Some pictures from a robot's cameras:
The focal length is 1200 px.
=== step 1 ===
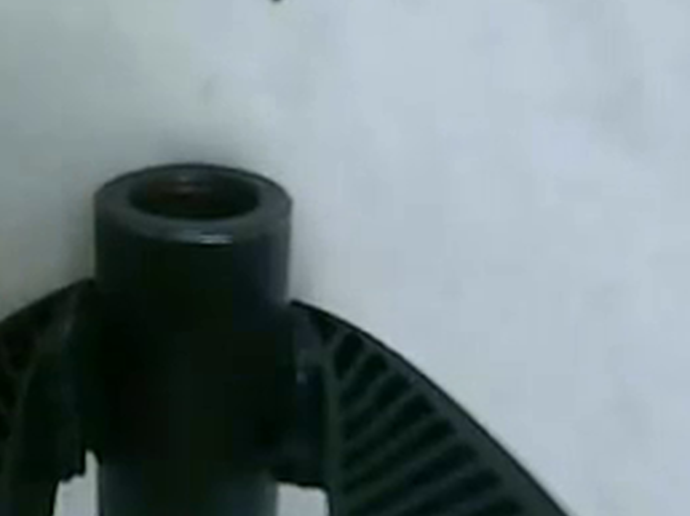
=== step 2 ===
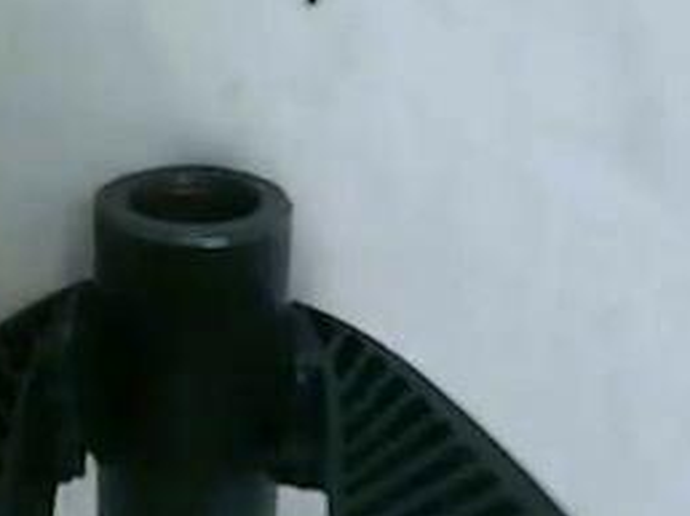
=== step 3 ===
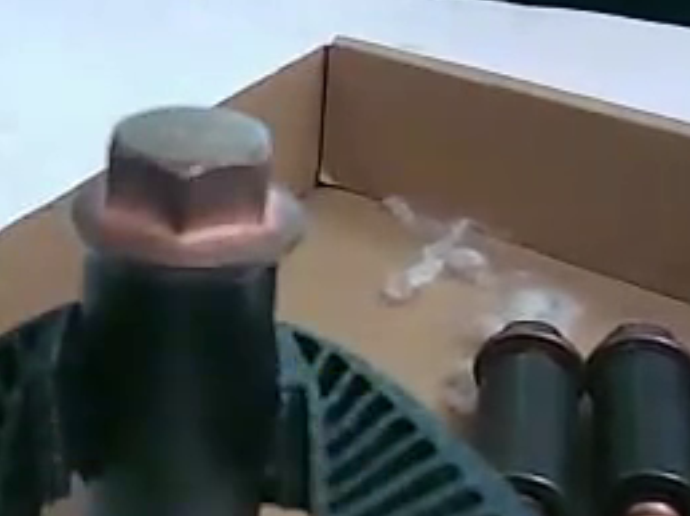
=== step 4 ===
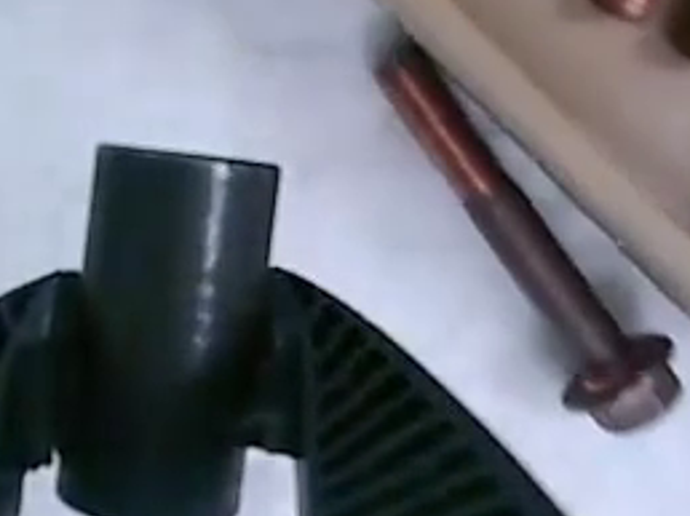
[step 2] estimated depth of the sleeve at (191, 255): 10 centimetres
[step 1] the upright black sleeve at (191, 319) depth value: 11 centimetres
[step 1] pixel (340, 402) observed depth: 11 centimetres
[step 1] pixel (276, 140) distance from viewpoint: 11 centimetres
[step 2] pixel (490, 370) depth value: 12 centimetres
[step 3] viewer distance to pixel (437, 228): 31 centimetres
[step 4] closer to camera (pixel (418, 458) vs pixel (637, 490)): pixel (418, 458)
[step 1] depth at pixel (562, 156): 11 centimetres
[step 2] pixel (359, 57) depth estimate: 11 centimetres
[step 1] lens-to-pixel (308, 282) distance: 12 centimetres
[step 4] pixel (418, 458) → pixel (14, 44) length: 12 centimetres
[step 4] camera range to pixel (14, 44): 20 centimetres
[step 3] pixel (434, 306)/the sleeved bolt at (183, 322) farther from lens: pixel (434, 306)
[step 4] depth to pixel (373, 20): 21 centimetres
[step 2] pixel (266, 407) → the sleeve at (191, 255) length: 2 centimetres
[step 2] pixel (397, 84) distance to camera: 11 centimetres
